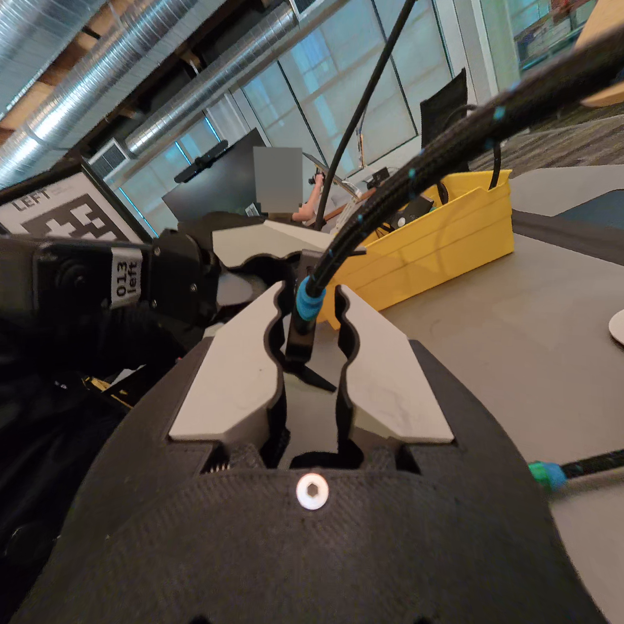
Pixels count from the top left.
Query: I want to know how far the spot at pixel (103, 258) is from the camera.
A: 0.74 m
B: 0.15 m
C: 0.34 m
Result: B: 0.15 m
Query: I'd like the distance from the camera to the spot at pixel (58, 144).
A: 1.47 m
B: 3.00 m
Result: B: 3.00 m
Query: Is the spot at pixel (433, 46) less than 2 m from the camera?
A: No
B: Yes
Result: A: No
